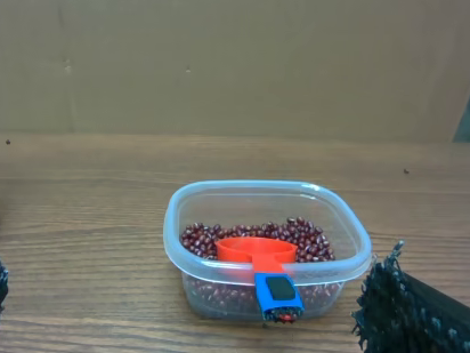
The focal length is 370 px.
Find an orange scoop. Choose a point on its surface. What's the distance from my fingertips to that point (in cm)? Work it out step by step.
Where the fingertips would meet: pixel (186, 281), depth ≈ 9.5 cm
Orange scoop: pixel (257, 255), depth ≈ 27.4 cm
Forward = object depth − fingertip depth = 27.4 − 9.5 = 17.9 cm
Right of the fingertips ≈ 5.2 cm
Down from the fingertips ≈ 4.6 cm
Total distance = √(forward² + right² + down²) = √(17.9² + 5.2² + 4.6²) = 19.2 cm
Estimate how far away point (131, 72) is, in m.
0.584
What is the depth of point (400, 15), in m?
0.544
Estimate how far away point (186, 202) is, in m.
0.338
